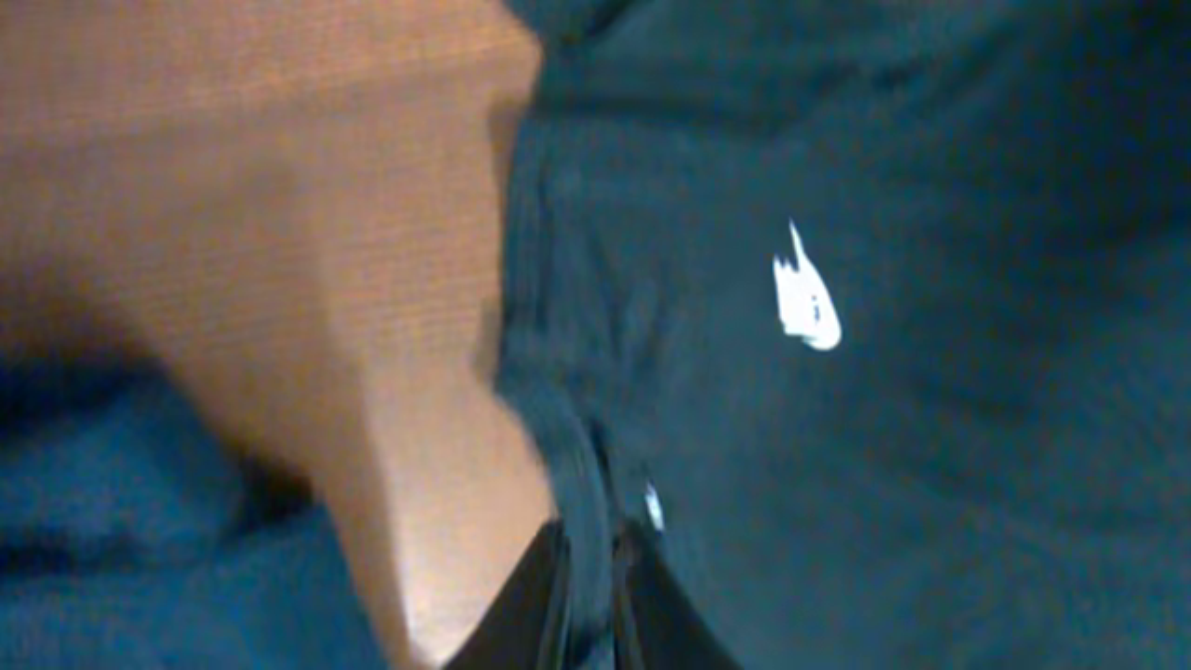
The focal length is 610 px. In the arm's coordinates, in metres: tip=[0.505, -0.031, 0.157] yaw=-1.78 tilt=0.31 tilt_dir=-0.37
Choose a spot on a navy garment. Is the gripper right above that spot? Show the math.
Navy garment: pixel (175, 570)
Spot straight below the gripper: (575, 355)
Gap right in the picture: about -0.134 m
Gap up in the picture: about -0.061 m
Picture right, in the arm's axes = (cos(yaw), sin(yaw)) = (cos(-1.78), sin(-1.78)) = (-0.208, -0.978)
Picture up, in the arm's axes = (-sin(yaw), cos(yaw)) = (0.978, -0.208)
Move = gap right * picture right + gap up * picture up = -0.134 * (-0.208, -0.978) + (-0.061) * (0.978, -0.208) = (-0.032, 0.144) m
Target = tip + move = (0.505, -0.031) + (-0.032, 0.144) = (0.473, 0.113) m
Length of the move = sqrt((-0.032)^2 + 0.144^2) = 0.148 m
Lined up (within 0.02 m)? 0.148 >= 0.02, so no
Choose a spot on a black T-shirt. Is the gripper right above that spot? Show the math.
Black T-shirt: pixel (845, 365)
Spot straight below the gripper: (575, 355)
Gap right in the picture: about 0.119 m
Gap up in the picture: about -0.004 m
Picture right, in the arm's axes = (cos(yaw), sin(yaw)) = (cos(-1.78), sin(-1.78)) = (-0.208, -0.978)
Picture up, in the arm's axes = (-sin(yaw), cos(yaw)) = (0.978, -0.208)
Move = gap right * picture right + gap up * picture up = 0.119 * (-0.208, -0.978) + (-0.004) * (0.978, -0.208) = (-0.029, -0.116) m
Target = tip + move = (0.505, -0.031) + (-0.029, -0.116) = (0.476, -0.147) m
Length of the move = sqrt((-0.029)^2 + (-0.116)^2) = 0.120 m
Lined up (within 0.02 m)? 0.120 >= 0.02, so no
